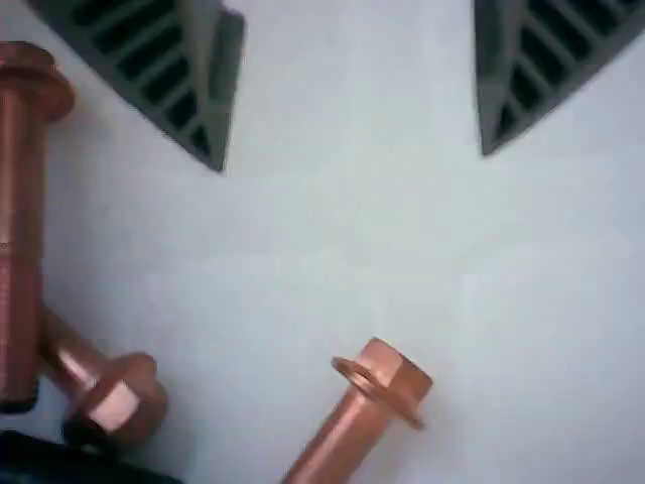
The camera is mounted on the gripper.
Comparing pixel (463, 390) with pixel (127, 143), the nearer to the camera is pixel (127, 143).
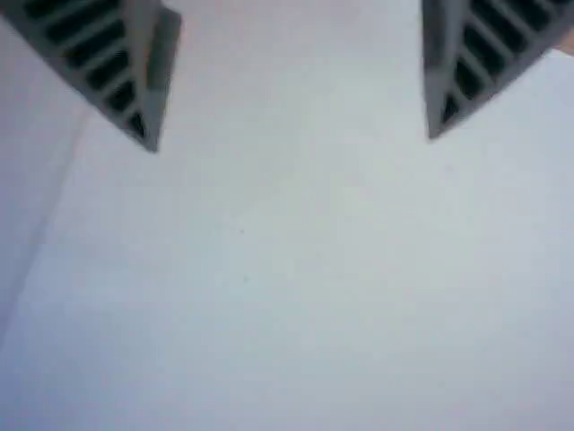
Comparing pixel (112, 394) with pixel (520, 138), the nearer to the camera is pixel (520, 138).
